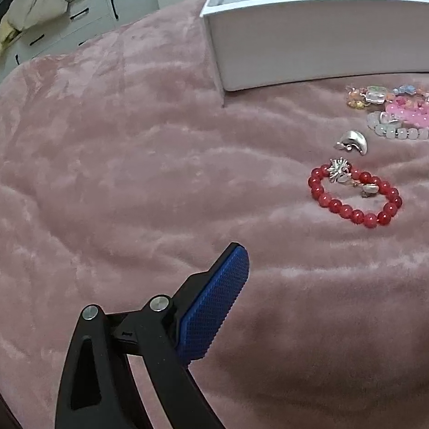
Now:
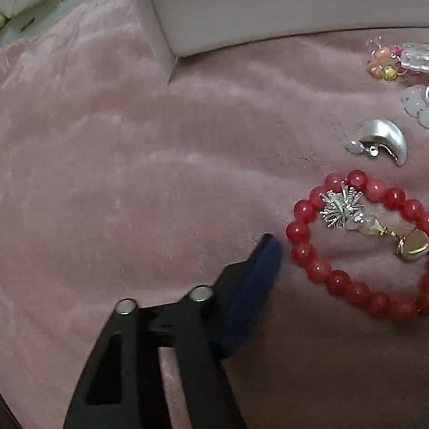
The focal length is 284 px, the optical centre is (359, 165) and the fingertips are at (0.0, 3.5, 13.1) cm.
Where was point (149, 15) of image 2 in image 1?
[214, 66]
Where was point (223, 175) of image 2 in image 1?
[267, 158]
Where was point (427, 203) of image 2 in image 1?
[379, 172]
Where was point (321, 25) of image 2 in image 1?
[319, 75]
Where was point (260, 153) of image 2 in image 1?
[287, 149]
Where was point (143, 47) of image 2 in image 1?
[197, 82]
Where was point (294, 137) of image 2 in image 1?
[307, 140]
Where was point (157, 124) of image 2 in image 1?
[219, 132]
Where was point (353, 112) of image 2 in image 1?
[339, 127]
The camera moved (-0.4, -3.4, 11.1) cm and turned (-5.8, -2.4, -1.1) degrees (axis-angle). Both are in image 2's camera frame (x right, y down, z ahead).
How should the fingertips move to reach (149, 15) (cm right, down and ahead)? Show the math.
Same point in image 1: (214, 66)
Lens distortion: too large to triangulate
Depth ≈ 11.1 cm
Right of the camera ≈ -12.0 cm
Down from the camera ≈ -8.6 cm
From the fingertips = (right, down, depth) - fingertips = (-12.0, -8.6, 11.1) - (0.0, 3.5, 13.1) = (-12.0, -12.1, -2.0) cm
If I closed now, would that point be between the fingertips? no
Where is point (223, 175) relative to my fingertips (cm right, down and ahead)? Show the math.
Same point in image 1: (267, 158)
Lens distortion: too large to triangulate
Depth ≈ 11.8 cm
Right of the camera ≈ -6.1 cm
Down from the camera ≈ 0.4 cm
From the fingertips = (right, down, depth) - fingertips = (-6.1, 0.4, 11.8) - (0.0, 3.5, 13.1) = (-6.1, -3.1, -1.3) cm
If I closed now, would that point be between the fingertips? no
